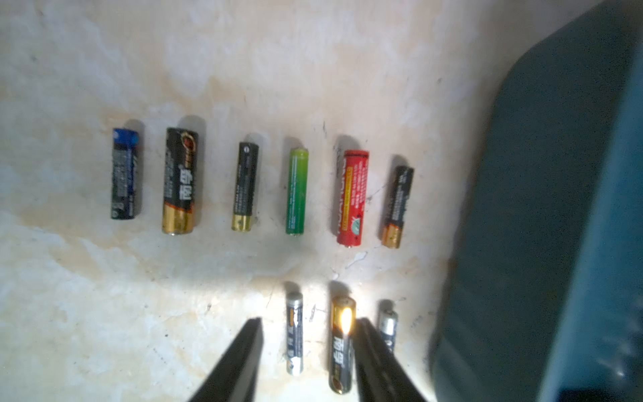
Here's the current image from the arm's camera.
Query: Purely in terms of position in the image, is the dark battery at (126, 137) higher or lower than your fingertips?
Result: higher
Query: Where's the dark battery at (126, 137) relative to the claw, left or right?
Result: left
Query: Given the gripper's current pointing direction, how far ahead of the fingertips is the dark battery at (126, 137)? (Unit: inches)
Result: 1.8 inches
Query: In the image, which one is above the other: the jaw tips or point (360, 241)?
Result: point (360, 241)
